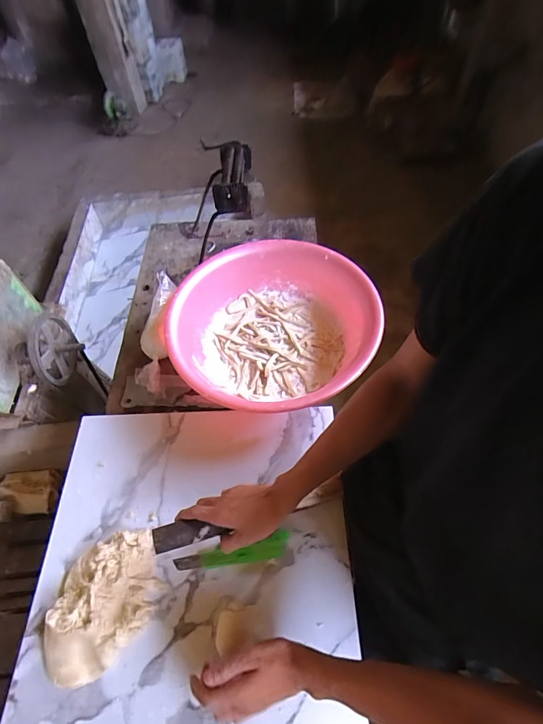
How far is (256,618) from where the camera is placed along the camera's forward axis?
1.735 ft

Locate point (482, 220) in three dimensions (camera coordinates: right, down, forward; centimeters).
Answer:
(15.6, -10.5, 27.3)

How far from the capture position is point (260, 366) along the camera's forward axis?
77.5 centimetres

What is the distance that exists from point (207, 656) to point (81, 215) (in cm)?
236.9

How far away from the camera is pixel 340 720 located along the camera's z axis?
48.7 cm

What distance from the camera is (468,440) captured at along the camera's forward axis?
0.293 meters

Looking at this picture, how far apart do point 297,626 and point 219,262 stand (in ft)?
2.281

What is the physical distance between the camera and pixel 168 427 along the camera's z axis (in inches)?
28.39

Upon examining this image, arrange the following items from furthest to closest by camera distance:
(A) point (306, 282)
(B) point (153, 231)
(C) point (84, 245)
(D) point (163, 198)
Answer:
(D) point (163, 198) > (C) point (84, 245) > (B) point (153, 231) > (A) point (306, 282)

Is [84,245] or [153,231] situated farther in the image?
[84,245]

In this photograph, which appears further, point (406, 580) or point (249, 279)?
point (249, 279)

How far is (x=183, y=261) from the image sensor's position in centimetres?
99.8

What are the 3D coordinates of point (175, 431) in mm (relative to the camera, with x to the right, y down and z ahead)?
(-186, 134, 719)

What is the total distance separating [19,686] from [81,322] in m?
1.730

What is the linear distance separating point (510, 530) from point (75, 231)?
8.508ft

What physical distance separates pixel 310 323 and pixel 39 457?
2.617ft

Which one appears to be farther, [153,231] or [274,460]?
[153,231]

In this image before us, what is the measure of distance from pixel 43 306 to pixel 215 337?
650 millimetres

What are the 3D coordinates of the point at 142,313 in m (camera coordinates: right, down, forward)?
(-0.315, -0.119, 0.903)

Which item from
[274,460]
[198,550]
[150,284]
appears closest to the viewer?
[198,550]

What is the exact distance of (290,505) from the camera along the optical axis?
19.90 inches

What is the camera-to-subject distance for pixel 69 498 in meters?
0.659

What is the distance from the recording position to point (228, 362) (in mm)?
812
